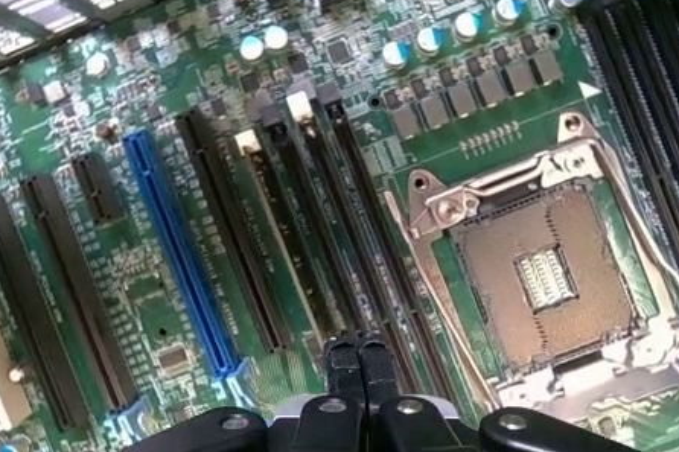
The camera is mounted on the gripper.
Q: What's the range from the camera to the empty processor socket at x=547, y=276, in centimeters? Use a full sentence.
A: Seen from the camera, the empty processor socket at x=547, y=276 lies at a depth of 21.1cm.
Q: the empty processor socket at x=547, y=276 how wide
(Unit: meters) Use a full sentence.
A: Edge to edge, the empty processor socket at x=547, y=276 spans 0.048m.
